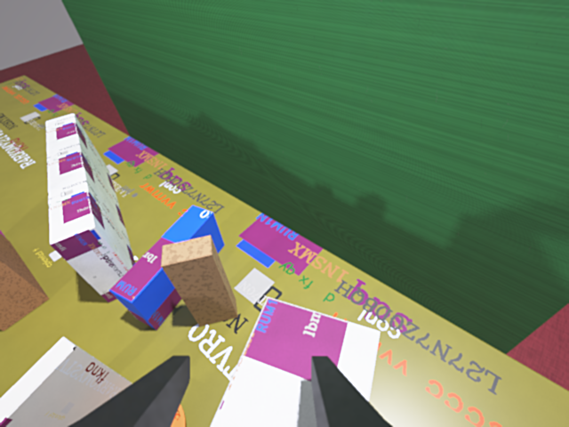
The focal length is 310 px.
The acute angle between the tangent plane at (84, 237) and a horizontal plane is 89°.
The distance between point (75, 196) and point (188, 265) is 153 millimeters.
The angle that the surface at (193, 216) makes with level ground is 0°.
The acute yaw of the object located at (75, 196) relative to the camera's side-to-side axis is 60°.
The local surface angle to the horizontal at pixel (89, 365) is 90°.
